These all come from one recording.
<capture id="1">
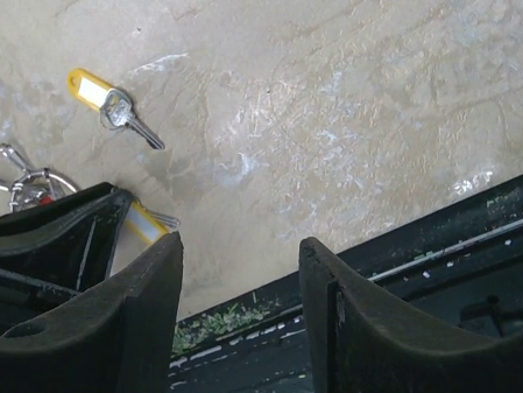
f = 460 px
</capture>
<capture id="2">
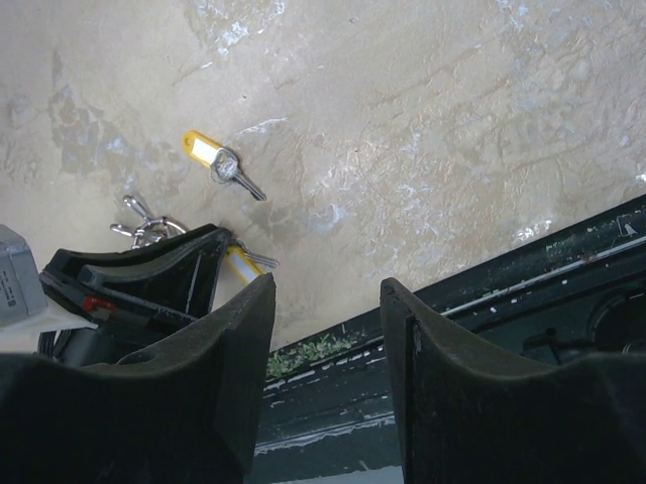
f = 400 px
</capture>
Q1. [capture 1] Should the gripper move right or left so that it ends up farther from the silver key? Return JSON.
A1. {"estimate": "right"}

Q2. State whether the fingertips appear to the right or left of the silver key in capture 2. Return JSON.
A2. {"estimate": "right"}

